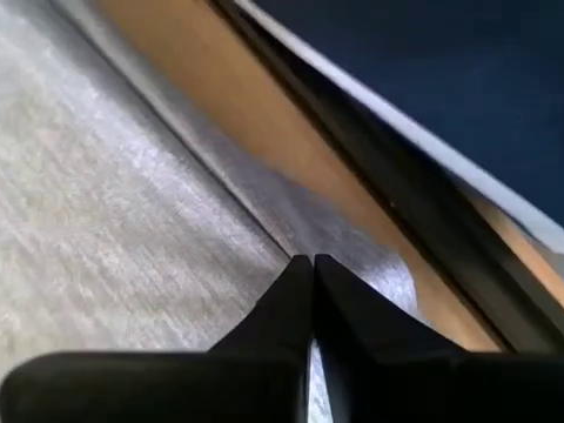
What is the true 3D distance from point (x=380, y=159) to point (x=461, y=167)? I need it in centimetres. They're about 3.4 centimetres apart.
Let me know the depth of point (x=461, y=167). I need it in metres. I'd say 0.120 metres.
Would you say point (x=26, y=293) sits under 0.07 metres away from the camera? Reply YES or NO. NO.
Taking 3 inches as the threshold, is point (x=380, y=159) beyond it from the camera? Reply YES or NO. YES.
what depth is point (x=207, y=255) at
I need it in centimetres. It's roughly 14.4 centimetres from the lens.
